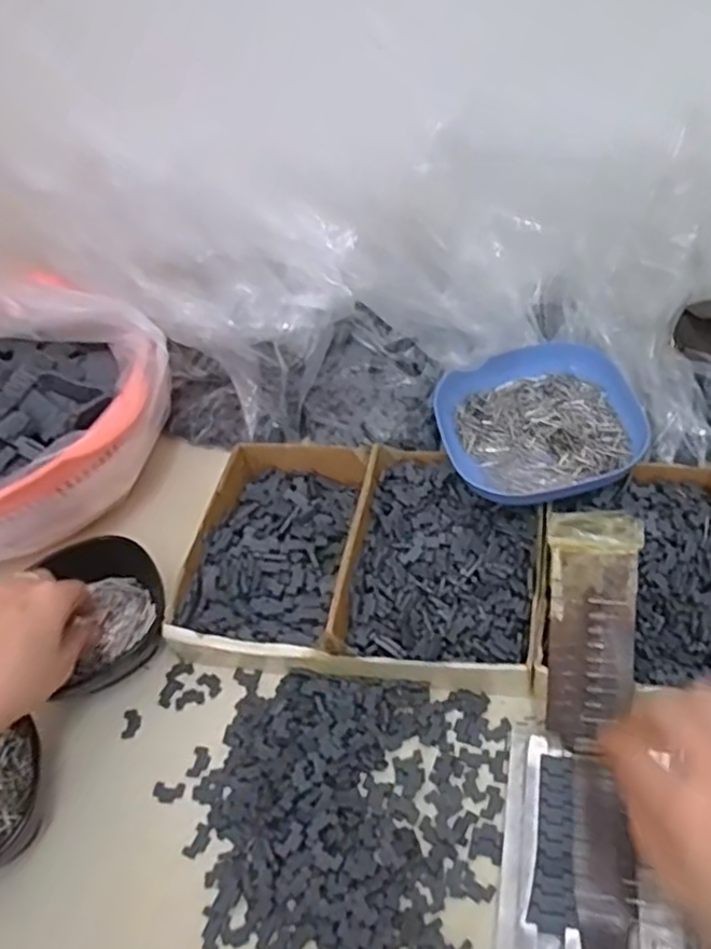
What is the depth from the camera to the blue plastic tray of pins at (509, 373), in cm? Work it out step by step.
Opposite edges: (445, 452), (636, 395)
True size across the line of sight ≈ 14.9 cm
Apparent size = √((636 - 445)² + (452 - 395)²) = 199 px
Focal length ≈ 700 px
Depth = focal length · true size / apparent size = 700 · 14.9 / 199 = 52.4 cm
